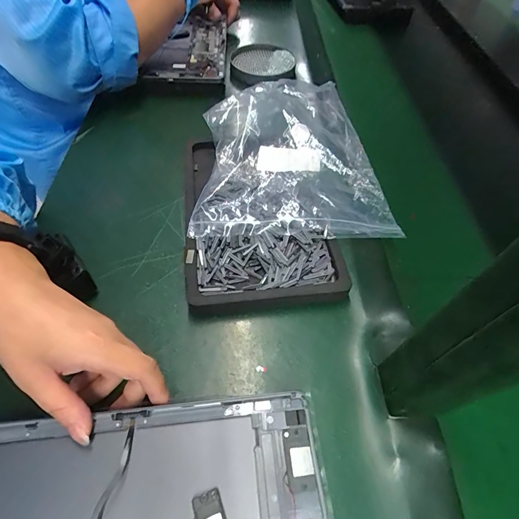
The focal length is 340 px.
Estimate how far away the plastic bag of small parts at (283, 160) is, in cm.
41.5
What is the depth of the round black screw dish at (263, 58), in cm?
57.3
